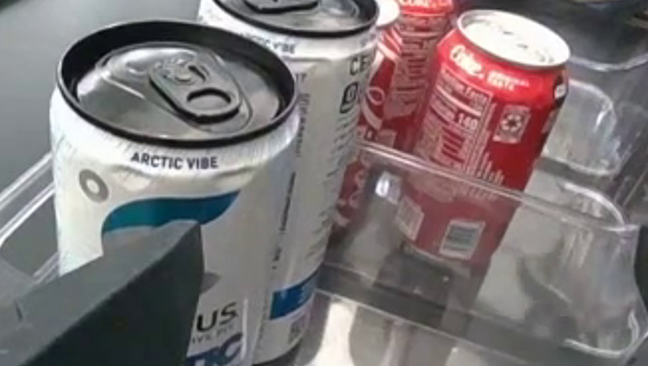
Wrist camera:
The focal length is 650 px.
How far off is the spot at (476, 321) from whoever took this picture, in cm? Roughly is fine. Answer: 32
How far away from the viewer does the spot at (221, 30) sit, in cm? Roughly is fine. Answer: 17
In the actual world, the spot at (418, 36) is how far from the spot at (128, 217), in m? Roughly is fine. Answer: 0.22
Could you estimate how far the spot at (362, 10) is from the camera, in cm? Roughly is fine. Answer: 20
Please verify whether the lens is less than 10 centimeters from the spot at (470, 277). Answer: nope
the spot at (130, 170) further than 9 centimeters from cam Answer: yep
